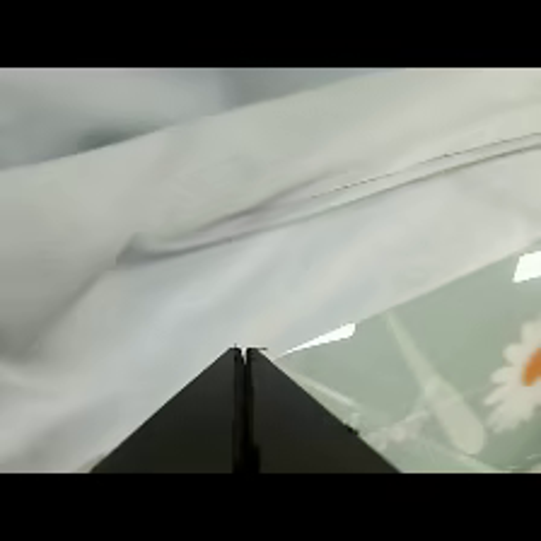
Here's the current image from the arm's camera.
Q1. Can you tell how far point (204, 269) is from the camera?
A1. 8.9 inches

Q2. Can you tell how far point (143, 375) is from the camera?
A2. 9.1 inches

Q3. In terms of depth, which comes first from the camera: point (112, 240) or point (220, 295)?
A3. point (112, 240)

